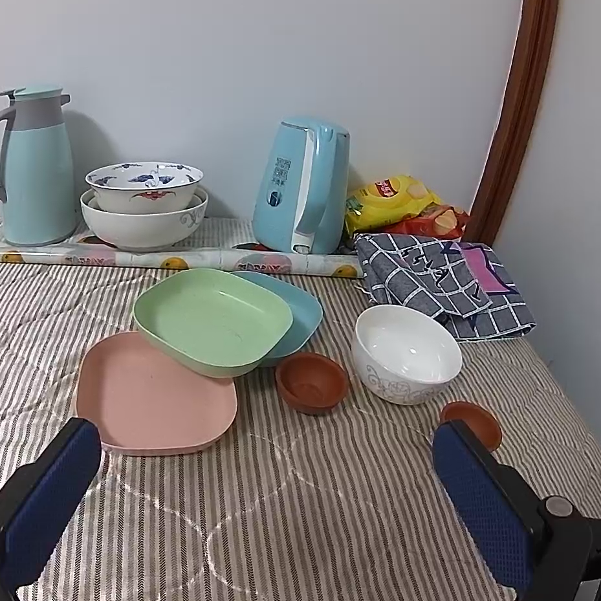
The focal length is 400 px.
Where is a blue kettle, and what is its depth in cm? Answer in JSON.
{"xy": [301, 202], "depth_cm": 54.9}
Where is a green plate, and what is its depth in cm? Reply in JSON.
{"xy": [211, 318], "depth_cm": 41.3}
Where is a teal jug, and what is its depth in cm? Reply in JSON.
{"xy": [35, 190], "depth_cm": 49.3}
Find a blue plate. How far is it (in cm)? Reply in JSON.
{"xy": [308, 312], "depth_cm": 47.3}
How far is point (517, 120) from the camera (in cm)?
62.8
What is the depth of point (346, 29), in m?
0.548
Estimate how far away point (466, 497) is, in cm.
8.6
